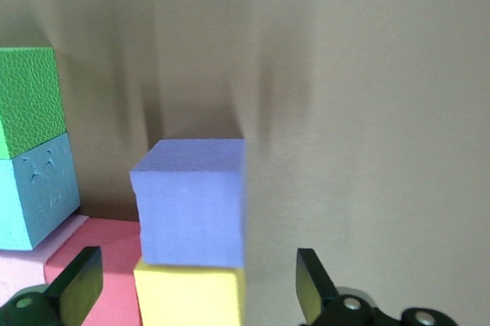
Would moving the gripper 10 mm in its pointing direction leave it still before the green cube at (0, 100)? (yes/no)
yes

State the gripper-frame displacement from the fingertips to the purple cube at (190, 201). In millimeters, please. No need to be exact.
left 6 mm, up 29 mm, forward 16 mm

Would the hand remain short of the light blue cube at (8, 189) following a 10 mm forward move along its axis? (yes/no)
yes

